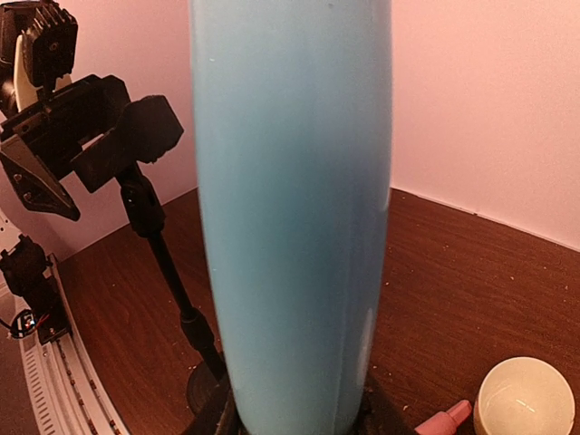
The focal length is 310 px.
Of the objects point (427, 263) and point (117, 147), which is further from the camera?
point (427, 263)

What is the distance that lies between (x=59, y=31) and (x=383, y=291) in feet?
1.592

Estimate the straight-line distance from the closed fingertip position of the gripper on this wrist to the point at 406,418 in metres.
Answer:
0.279

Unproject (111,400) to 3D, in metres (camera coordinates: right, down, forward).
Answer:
(-0.243, 0.246, 0.308)

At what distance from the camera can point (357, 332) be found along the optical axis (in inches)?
1.96

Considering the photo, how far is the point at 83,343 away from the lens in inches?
15.26

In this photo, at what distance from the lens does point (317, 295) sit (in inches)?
1.72

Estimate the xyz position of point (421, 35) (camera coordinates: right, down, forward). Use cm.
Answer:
(26.6, -37.5, 52.9)

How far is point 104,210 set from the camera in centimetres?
67.6

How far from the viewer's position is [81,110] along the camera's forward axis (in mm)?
189

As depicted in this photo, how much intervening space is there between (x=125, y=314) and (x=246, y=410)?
0.486 metres

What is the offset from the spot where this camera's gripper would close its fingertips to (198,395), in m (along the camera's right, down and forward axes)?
(-0.118, 0.166, 0.227)

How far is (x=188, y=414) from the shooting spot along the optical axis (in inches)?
11.77

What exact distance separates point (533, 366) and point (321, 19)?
1.244 feet

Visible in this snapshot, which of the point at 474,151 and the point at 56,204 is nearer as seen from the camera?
the point at 56,204

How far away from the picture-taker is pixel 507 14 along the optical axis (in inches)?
15.31

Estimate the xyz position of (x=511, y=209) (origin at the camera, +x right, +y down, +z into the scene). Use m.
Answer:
(0.466, -0.012, 0.547)

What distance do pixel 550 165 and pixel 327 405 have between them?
651 mm

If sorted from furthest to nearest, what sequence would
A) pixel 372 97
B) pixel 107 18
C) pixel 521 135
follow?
1. pixel 107 18
2. pixel 521 135
3. pixel 372 97

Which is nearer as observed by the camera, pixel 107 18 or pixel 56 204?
pixel 56 204

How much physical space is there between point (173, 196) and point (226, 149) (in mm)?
854

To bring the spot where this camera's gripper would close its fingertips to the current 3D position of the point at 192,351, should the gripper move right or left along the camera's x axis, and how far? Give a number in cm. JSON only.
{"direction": "left", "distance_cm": 14.3}

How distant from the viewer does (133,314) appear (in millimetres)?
442

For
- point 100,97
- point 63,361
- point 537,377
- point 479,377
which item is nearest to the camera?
point 100,97

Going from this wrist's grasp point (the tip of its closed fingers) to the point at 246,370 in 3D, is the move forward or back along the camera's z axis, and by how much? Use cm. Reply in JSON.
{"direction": "back", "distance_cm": 4.2}

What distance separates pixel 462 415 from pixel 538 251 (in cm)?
39.4

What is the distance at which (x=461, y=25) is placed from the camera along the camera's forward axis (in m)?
0.462
